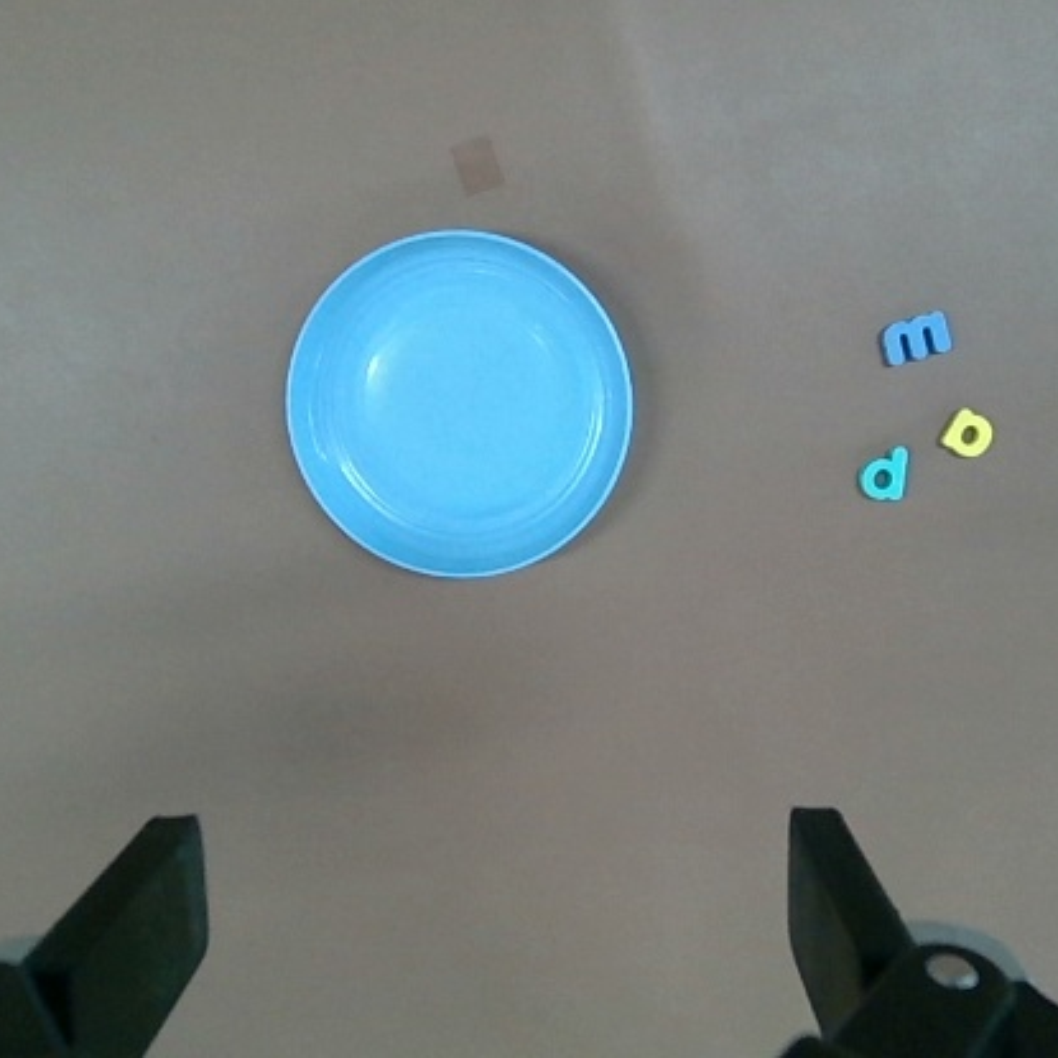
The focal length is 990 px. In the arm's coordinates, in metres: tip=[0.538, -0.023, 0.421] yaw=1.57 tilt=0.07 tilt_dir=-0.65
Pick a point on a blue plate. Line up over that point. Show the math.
Blue plate: pixel (457, 393)
Where the gripper would land: (578, 459)
Error right in the picture ≈ -0.070 m
Error up in the picture ≈ 0.039 m
Picture right, in the arm's axes = (cos(yaw), sin(yaw)) = (cos(1.57), sin(1.57)) = (0.001, 1.000)
Picture up, in the arm's axes = (-sin(yaw), cos(yaw)) = (-1.000, 0.001)
Move = error right · picture right + error up · picture up = -0.070 · (0.001, 1.000) + 0.039 · (-1.000, 0.001) = (-0.039, -0.070) m
Goal = tip + move = (0.538, -0.023) + (-0.039, -0.070) = (0.499, -0.093) m
Distance to move = √((-0.039)² + (-0.070)²) = 0.080 m
Lined up to begin with (within 0.02 m)? 0.080 ≥ 0.02, so no
